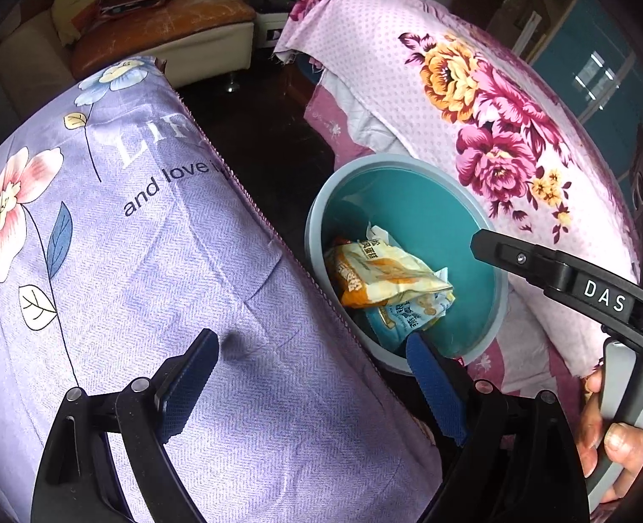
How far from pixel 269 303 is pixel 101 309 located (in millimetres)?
101

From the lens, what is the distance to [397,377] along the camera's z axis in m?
0.198

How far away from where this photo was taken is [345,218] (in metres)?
0.341

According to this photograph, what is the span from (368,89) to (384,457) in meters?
0.488

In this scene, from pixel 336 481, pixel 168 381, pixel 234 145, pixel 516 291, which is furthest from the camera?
pixel 234 145

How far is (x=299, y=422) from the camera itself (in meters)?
0.112

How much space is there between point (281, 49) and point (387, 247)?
57.4 cm

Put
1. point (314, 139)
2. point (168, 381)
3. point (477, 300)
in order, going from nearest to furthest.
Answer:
1. point (168, 381)
2. point (477, 300)
3. point (314, 139)

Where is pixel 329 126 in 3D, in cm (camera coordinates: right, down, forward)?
(2.2, -31.9, 55.2)

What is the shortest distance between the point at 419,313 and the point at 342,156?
1.293 feet

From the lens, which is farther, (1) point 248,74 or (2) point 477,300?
(1) point 248,74

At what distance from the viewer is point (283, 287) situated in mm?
142

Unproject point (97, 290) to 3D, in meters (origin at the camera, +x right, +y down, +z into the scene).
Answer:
(-0.131, 0.017, 0.109)

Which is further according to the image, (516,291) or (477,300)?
(516,291)

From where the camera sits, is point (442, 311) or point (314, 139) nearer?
point (442, 311)

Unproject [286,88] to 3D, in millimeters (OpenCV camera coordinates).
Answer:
(-101, -535, 666)

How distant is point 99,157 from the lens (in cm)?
13.8

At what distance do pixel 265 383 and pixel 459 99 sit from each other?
395mm

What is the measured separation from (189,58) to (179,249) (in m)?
0.878

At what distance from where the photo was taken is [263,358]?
12.1 centimetres

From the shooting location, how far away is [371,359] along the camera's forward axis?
19.0cm

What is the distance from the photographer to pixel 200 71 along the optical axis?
0.659 m

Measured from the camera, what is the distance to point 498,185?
294 mm
